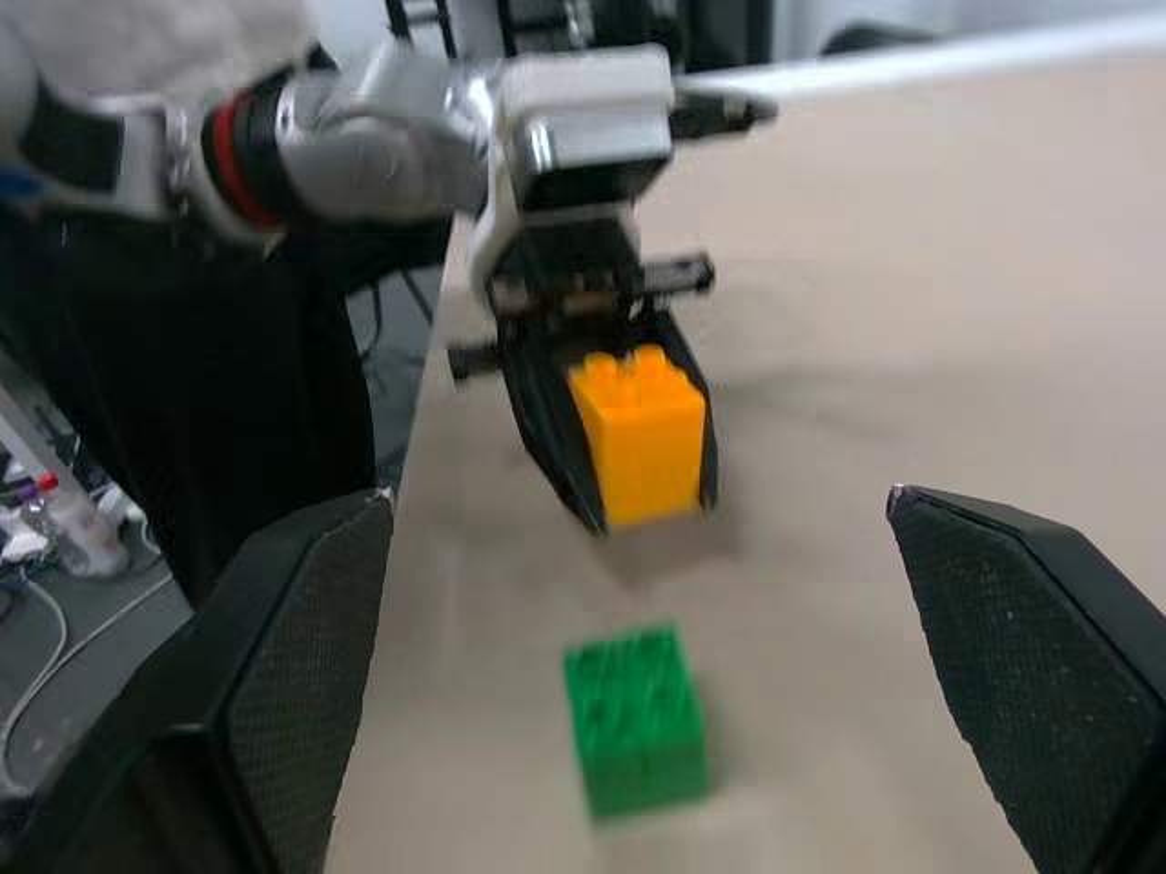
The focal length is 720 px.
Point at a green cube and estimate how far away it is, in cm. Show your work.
Pixel: (638, 714)
Endpoints: (618, 639), (657, 806)
Size in pixels = √((657 - 618)² + (806 - 639)²) = 171 px
Actual size ≈ 4.1 cm
Depth = focal length · actual size / size in pixels = 720 · 4.1 / 171 = 17.3 cm
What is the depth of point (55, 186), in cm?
29.2
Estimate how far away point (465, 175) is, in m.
0.279
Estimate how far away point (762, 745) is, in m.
0.186
